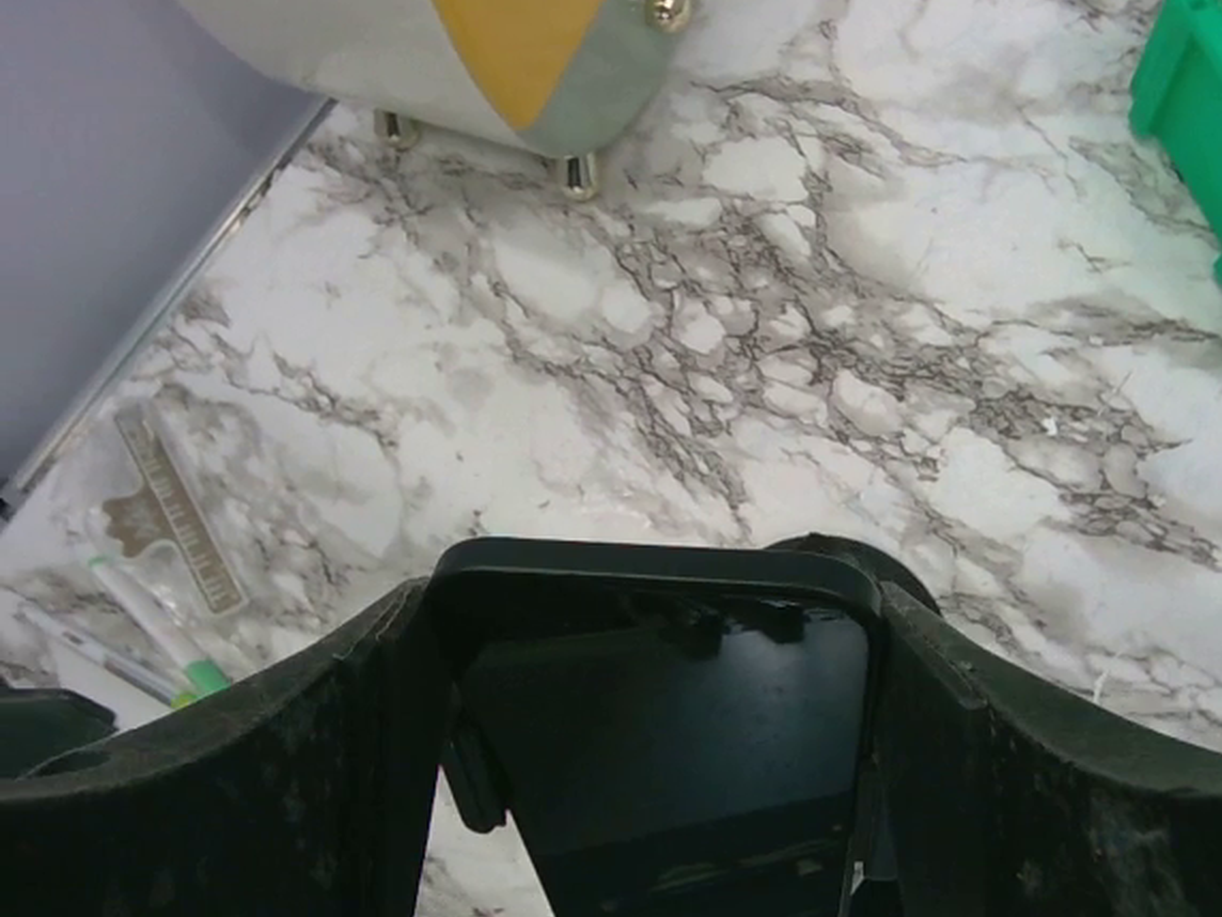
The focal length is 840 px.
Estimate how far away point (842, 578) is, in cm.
11.9
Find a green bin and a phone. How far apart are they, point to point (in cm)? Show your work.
Green bin: at (1203, 99), depth ≈ 35.5 cm
Phone: at (663, 719), depth ≈ 14.0 cm
Offset across the image ≈ 30.6 cm
Depth offset = 35.5 - 14.0 = 21.5 cm
Total distance = sqrt(offset across the image^2 + depth offset^2) = sqrt(30.6^2 + 21.5^2) = 37.4 cm
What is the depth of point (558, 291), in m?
0.45
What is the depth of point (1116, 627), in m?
0.35
